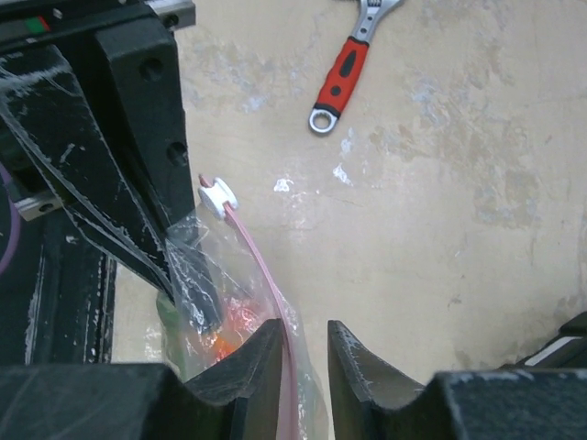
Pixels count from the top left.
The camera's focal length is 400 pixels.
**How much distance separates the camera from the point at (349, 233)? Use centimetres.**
around 44.9cm

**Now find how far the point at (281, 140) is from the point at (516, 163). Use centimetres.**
around 28.9cm

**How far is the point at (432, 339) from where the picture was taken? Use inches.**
around 16.6in

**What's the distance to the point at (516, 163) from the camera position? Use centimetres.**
around 47.3cm

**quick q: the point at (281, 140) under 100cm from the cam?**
yes

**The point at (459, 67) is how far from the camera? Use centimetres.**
around 50.3cm

